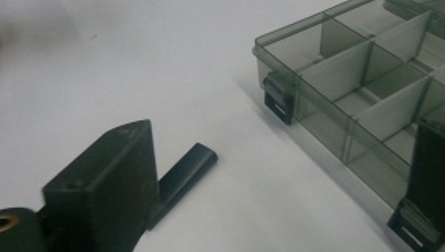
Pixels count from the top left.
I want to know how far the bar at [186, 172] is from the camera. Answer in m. Somewhere near 0.21 m.
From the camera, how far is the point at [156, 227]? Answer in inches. The depth is 8 in.
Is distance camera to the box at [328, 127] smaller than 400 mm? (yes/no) Yes.
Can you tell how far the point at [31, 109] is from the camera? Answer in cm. Maybe 28 cm.
